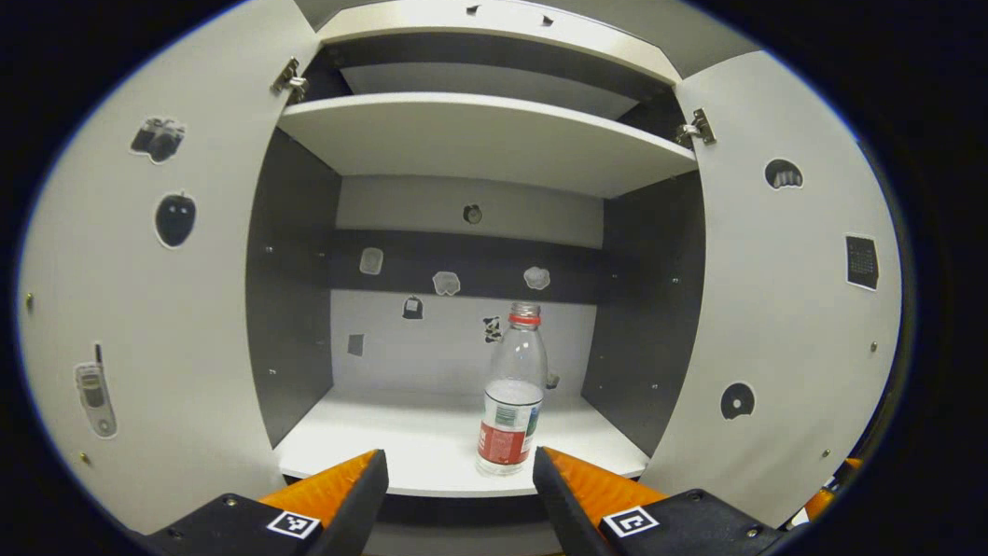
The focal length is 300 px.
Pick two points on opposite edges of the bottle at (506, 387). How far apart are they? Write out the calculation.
True span: about 5.6 cm
Edges: (486, 383), (543, 396)
Span in the image = sqrt((543 - 486)^2 + (396 - 383)^2) = 58 px
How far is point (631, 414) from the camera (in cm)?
37.1
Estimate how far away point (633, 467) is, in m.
0.29
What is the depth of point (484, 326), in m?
0.52
